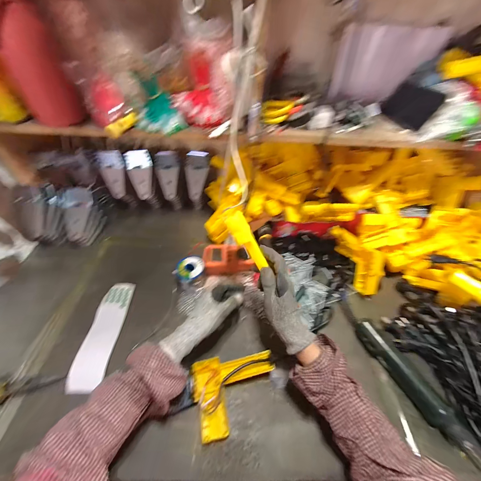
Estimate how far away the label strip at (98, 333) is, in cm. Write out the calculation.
Edges: (120, 283), (79, 394)
Real size: about 25.5 cm
Size in the image = sqrt((120 - 79)^2 + (394 - 283)^2) = 118 px
Focal length: about 220 px
Depth = focal length * real size / size in the image = 220 * 25.5 / 118 = 47.5 cm
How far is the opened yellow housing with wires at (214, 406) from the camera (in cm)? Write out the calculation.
Edges: (216, 356), (216, 441)
Real size: about 15.2 cm
Size in the image = 441 - 356 = 85 px
Depth = focal length * real size / size in the image = 220 * 15.2 / 85 = 39.3 cm
